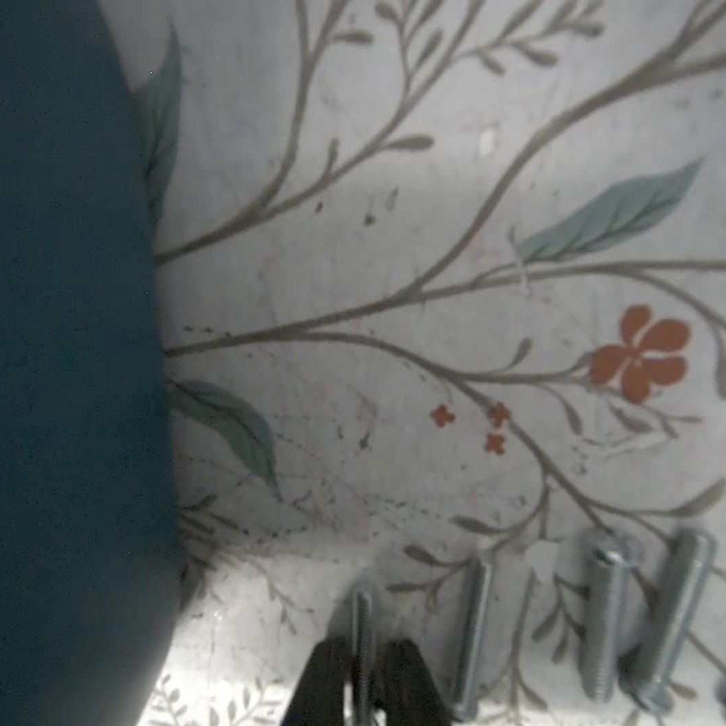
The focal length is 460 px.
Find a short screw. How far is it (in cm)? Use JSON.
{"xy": [482, 566], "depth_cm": 8.9}
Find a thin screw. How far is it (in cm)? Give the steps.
Pixel: (646, 682)
Endpoints: (644, 708), (693, 528)
Size in the image = √((693 - 644)² + (708 - 528)²) = 187 px
True size ≈ 3.4 cm
Distance = focal length × true size / size in the image = 460 × 3.4 / 187 = 8.4 cm
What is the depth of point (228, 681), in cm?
10.0
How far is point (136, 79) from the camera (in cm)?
7.5
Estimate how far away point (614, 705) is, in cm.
9.6
